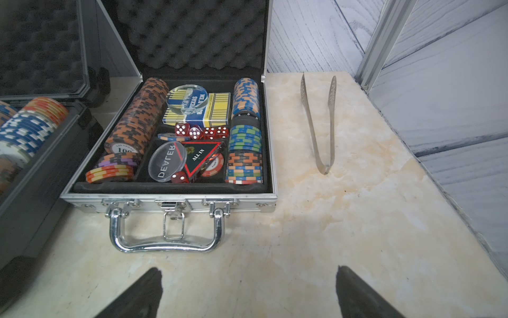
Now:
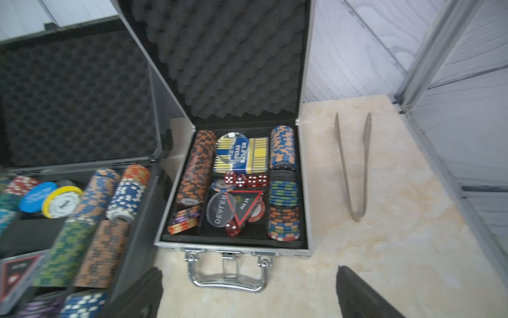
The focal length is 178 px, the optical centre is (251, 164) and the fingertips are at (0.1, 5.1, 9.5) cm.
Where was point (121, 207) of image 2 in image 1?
[6, 142]
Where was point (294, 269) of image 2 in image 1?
[255, 225]
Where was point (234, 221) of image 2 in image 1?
[183, 172]
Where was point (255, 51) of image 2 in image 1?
out of view
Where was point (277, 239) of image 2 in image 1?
[235, 182]
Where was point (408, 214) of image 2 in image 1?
[374, 167]
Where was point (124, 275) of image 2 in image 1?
out of view
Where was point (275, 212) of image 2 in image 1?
[234, 156]
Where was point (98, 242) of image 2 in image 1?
out of view
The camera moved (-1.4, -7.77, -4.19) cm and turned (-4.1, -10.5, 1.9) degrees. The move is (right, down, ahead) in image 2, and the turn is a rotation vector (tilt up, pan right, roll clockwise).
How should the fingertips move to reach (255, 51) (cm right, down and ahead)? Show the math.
Same point in image 1: out of view, so can't triangulate
Depth ≈ 23.8 cm
Right of the camera ≈ 0.5 cm
Down from the camera ≈ -14.2 cm
From the fingertips = (right, down, depth) - fingertips = (0.5, -14.2, 23.8) - (0.1, 5.1, 9.5) = (0.4, -19.3, 14.3) cm
Would closing now pinch that exact spot? no
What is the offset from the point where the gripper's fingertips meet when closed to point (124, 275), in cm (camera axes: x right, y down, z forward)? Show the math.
Same point in image 1: out of view, so can't triangulate
Depth ≈ 20.2 cm
Right of the camera ≈ -14.4 cm
Down from the camera ≈ 11.7 cm
From the fingertips = (right, down, depth) - fingertips = (-14.4, 11.7, 20.2) - (0.1, 5.1, 9.5) = (-14.5, 6.6, 10.7) cm
Would closing now pinch that exact spot? no
